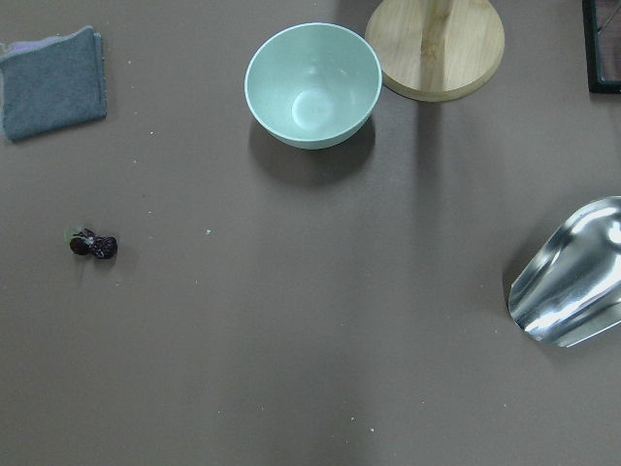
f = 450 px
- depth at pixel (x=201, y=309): 0.444 meters
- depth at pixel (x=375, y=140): 0.475 meters
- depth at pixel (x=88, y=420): 0.425 meters
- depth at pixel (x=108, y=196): 0.488 meters
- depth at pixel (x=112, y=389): 0.431 meters
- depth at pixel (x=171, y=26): 0.543 meters
